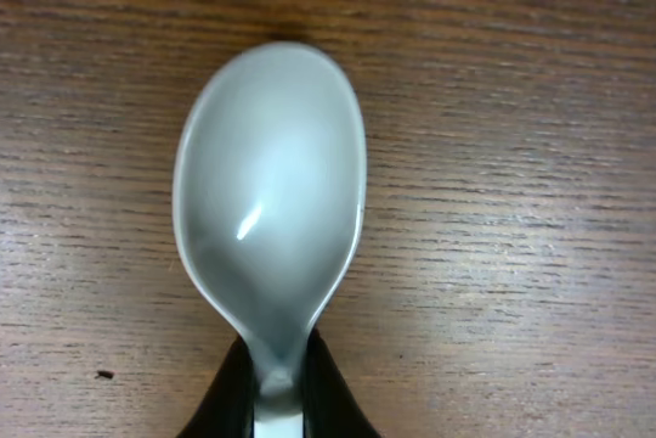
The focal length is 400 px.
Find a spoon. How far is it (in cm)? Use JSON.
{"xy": [271, 177], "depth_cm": 7.1}
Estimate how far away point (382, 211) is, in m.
0.078
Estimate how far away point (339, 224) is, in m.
0.076
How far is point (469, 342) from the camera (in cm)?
9.7
